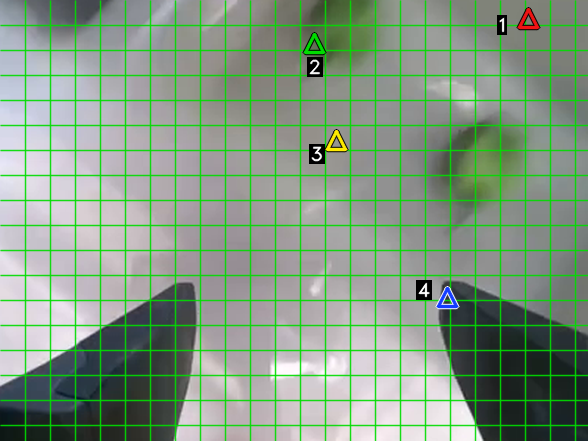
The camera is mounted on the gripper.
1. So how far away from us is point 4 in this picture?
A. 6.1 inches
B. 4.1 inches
B
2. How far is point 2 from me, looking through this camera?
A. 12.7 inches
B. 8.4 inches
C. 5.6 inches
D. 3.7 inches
B
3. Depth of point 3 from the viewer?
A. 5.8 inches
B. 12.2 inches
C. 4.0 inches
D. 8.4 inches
D
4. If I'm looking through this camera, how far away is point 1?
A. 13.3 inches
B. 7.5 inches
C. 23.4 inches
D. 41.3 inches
B
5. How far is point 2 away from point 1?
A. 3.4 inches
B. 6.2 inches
A
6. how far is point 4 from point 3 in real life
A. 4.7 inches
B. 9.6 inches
A
